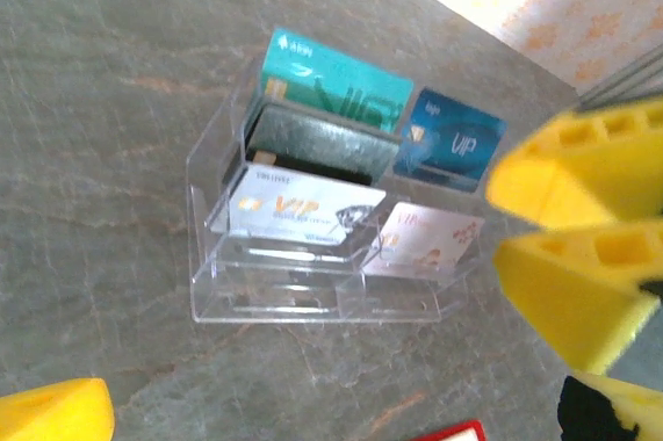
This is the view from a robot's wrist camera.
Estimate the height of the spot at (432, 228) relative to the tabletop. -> 0.059 m.
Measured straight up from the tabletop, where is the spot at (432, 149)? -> 0.089 m.
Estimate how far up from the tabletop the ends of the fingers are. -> 0.157 m.
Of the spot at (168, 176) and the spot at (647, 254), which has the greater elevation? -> The spot at (647, 254).
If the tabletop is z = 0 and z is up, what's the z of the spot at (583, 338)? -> 0.182 m.
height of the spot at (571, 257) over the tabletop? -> 0.188 m.
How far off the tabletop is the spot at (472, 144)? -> 0.096 m.
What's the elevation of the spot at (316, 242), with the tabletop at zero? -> 0.030 m.
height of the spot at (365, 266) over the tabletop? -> 0.031 m.
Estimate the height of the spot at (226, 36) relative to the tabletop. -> 0.000 m.
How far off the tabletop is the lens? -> 0.239 m.
